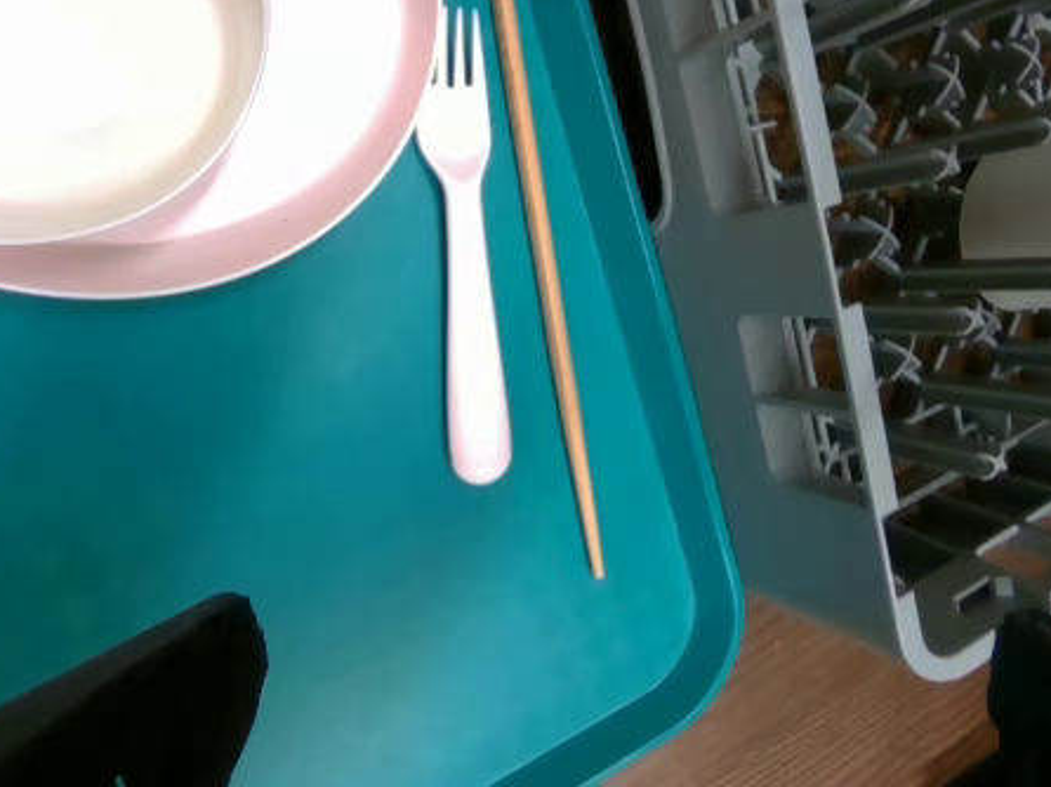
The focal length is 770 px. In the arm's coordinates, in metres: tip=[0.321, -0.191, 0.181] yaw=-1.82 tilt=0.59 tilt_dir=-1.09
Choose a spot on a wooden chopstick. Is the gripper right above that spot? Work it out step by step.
Wooden chopstick: pixel (536, 210)
Spot straight below the gripper: (384, 423)
Error right in the picture ≈ 0.053 m
Error up in the picture ≈ 0.074 m
Picture right, in the arm's axes = (cos(yaw), sin(yaw)) = (cos(-1.82), sin(-1.82)) = (-0.247, -0.969)
Picture up, in the arm's axes = (-sin(yaw), cos(yaw)) = (0.969, -0.247)
Move = error right × picture right + error up × picture up = 0.053 × (-0.247, -0.969) + 0.074 × (0.969, -0.247) = (0.059, -0.070) m
New position = tip + move = (0.321, -0.191) + (0.059, -0.070) = (0.380, -0.261) m
Length of the move = √(0.059² + (-0.070)²) = 0.092 m
Lined up (within 0.02 m)? 0.092 ≥ 0.02, so no
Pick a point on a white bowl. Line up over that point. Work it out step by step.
White bowl: pixel (69, 48)
Spot straight below the gripper: (384, 423)
Error right in the picture ≈ -0.084 m
Error up in the picture ≈ 0.112 m
Picture right, in the arm's axes = (cos(yaw), sin(yaw)) = (cos(-1.82), sin(-1.82)) = (-0.247, -0.969)
Picture up, in the arm's axes = (-sin(yaw), cos(yaw)) = (0.969, -0.247)
Move = error right × picture right + error up × picture up = -0.084 × (-0.247, -0.969) + 0.112 × (0.969, -0.247) = (0.129, 0.054) m
New position = tip + move = (0.321, -0.191) + (0.129, 0.054) = (0.450, -0.137) m
Length of the move = √(0.129² + 0.054²) = 0.140 m
Lined up before moving (within 0.02 m)? 0.140 ≥ 0.02, so no
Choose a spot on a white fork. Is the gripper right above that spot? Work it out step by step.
White fork: pixel (455, 107)
Spot straight below the gripper: (384, 423)
Error right in the picture ≈ 0.024 m
Error up in the picture ≈ 0.107 m
Picture right, in the arm's axes = (cos(yaw), sin(yaw)) = (cos(-1.82), sin(-1.82)) = (-0.247, -0.969)
Picture up, in the arm's axes = (-sin(yaw), cos(yaw)) = (0.969, -0.247)
Move = error right × picture right + error up × picture up = 0.024 × (-0.247, -0.969) + 0.107 × (0.969, -0.247) = (0.098, -0.050) m
New position = tip + move = (0.321, -0.191) + (0.098, -0.050) = (0.419, -0.241) m
Length of the move = √(0.098² + (-0.050)²) = 0.110 m
Lined up (within 0.02 m)? 0.110 ≥ 0.02, so no
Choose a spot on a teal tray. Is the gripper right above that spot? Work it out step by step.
Teal tray: pixel (151, 455)
Spot straight below the gripper: (384, 423)
Error right in the picture ≈ -0.069 m
Error up in the picture ≈ -0.006 m
Picture right, in the arm's axes = (cos(yaw), sin(yaw)) = (cos(-1.82), sin(-1.82)) = (-0.247, -0.969)
Picture up, in the arm's axes = (-sin(yaw), cos(yaw)) = (0.969, -0.247)
Move = error right × picture right + error up × picture up = -0.069 × (-0.247, -0.969) + (-0.006) × (0.969, -0.247) = (0.011, 0.068) m
New position = tip + move = (0.321, -0.191) + (0.011, 0.068) = (0.332, -0.123) m
Length of the move = √(0.011² + 0.068²) = 0.069 m
Lined up (within 0.02 m)? 0.069 ≥ 0.02, so no
